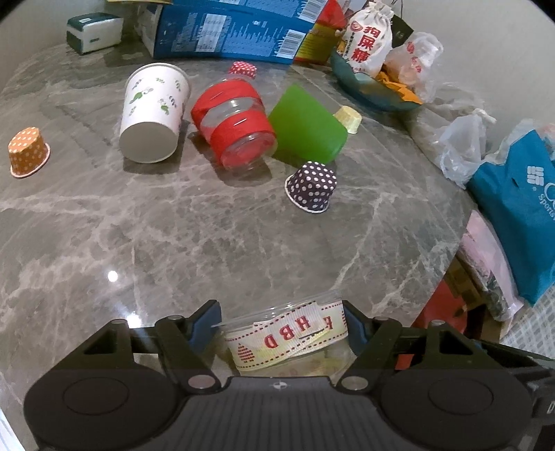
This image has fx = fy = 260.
If the white paper cup near [159, 88] is dragged toward the dark dotted paper cup near [309, 188], which side of the white paper cup near [159, 88] trails, left or right? Format: JSON
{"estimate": "left"}

Cropping in from just one edge, from which edge, top or bottom, would the white paper cup near [159, 88] survive longer than the dark dotted paper cup near [309, 188]? Format: JSON
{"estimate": "bottom"}

Trimming the image upward from its lower edge, which of the dark dotted paper cup near [309, 188] or the white paper cup near [159, 88] is the first to be trimmed off? Format: JSON
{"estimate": "the dark dotted paper cup"}

Which side of the white paper cup near [159, 88], left or right from the camera's view, is nearer to the dark dotted paper cup near [309, 188] for a hand to reach in? Format: JSON
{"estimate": "right"}

